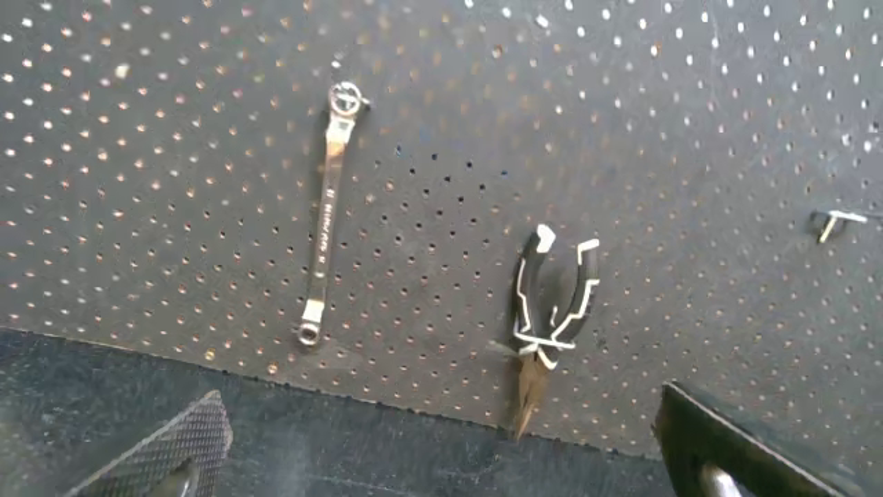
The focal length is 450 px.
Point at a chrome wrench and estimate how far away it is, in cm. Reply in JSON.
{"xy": [348, 101], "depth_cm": 30.6}
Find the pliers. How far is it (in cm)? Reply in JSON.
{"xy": [544, 338], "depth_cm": 32.7}
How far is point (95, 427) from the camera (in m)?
0.30
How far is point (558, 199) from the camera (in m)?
0.32
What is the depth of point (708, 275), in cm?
33.9
